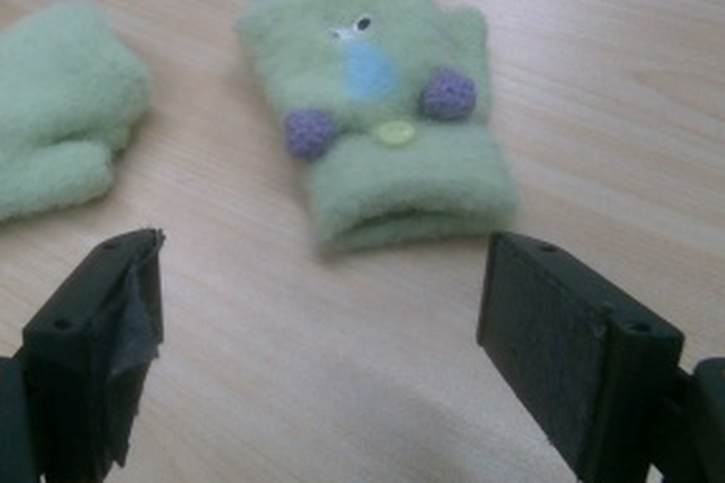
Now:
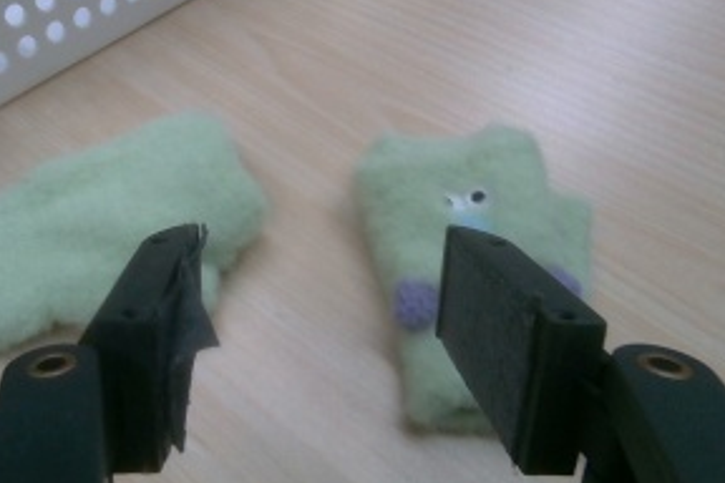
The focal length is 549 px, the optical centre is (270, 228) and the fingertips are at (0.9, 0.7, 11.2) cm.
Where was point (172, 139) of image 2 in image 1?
[43, 30]
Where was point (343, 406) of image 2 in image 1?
[253, 250]
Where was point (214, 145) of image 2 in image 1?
[85, 23]
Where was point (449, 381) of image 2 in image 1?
[346, 194]
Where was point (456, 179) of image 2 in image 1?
[339, 11]
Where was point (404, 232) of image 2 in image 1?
[289, 69]
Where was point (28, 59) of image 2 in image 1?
out of view
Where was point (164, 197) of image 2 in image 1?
[39, 82]
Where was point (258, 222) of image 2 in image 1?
[141, 92]
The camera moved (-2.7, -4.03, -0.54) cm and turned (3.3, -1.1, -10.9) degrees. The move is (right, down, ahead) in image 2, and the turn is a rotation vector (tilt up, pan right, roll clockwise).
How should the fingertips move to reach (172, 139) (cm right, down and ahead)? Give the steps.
Match in image 1: (43, 30)
Lens distortion: small
With the camera's turn undone = (43, 30) rotated by (-3.3, 1.1, 10.9) degrees = (97, 29)
Shift in y = 29 − 139 = -110 px
Pixels from centre = 29 − 228 = -199 px
Depth = (focal length × move down − pixels from centre × move ahead) ÷ shift = (549 × (-4.03) − (-199) × (-0.54)) ÷ (-110) = (-2212.47 − 107.46) ÷ (-110) = -2319.93 ÷ (-110) = 21.1 cm
Right of the camera = (x − centre x) × depth ÷ focal length = (172 − 270) × 21.1 ÷ 549 = -3.8 cm
Down from the camera = (y − centre y) × depth ÷ focal length = (139 − 228) × 21.1 ÷ 549 = -3.4 cm
Offset = (right, down, depth) − fingertips = (-3.8, -3.4, 21.1) − (0.9, 0.7, 11.2) = (-4.7, -4.1, 9.9) cm
Is that point where the fingertips would close? no
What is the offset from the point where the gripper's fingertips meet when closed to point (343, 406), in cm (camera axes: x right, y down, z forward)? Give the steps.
Match in image 1: (253, 250)
Lens distortion: small
With the camera's turn undone = (253, 250) rotated by (-3.3, 1.1, 10.9) degrees = (257, 279)
Shift in y = 279 − 406 = -127 px
Pixels from centre = 279 − 228 = 51 px
Depth = (focal length × move down − pixels from centre × move ahead) ÷ shift = (549 × (-4.03) − 51 × (-0.54)) ÷ (-127) = (-2212.47 − (-27.54)) ÷ (-127) = -2184.93 ÷ (-127) = 17.2 cm
Right of the camera = (x − centre x) × depth ÷ focal length = (343 − 270) × 17.2 ÷ 549 = 2.3 cm
Down from the camera = (y − centre y) × depth ÷ focal length = (406 − 228) × 17.2 ÷ 549 = 5.6 cm
Offset = (right, down, depth) − fingertips = (2.3, 5.6, 17.2) − (0.9, 0.7, 11.2) = (1.4, 4.9, 6.0) cm
Is that point where the fingertips would close? no
